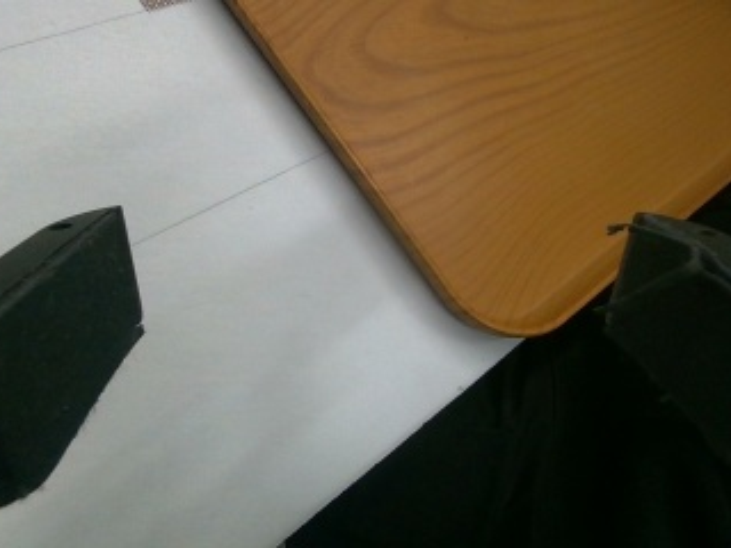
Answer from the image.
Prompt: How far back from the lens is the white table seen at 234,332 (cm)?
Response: Somewhere near 16.6cm.

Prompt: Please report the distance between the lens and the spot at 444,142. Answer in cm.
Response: I'd say 21.9cm.

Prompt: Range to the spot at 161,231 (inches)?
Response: Roughly 6.7in from the viewpoint.

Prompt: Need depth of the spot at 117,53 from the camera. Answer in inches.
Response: I'd estimate 7.5in.

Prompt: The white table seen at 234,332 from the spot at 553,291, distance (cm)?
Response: 13.0cm

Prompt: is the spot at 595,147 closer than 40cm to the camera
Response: yes

